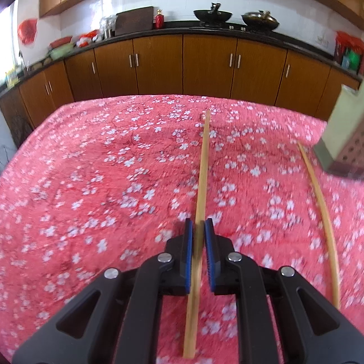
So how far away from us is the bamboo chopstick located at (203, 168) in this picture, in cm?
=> 16.5 centimeters
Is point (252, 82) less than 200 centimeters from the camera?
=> yes
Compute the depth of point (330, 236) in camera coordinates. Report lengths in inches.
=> 4.3 inches
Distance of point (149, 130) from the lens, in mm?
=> 210 millimeters
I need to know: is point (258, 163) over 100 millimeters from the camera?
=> yes
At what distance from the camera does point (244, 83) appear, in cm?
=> 110.1 centimeters
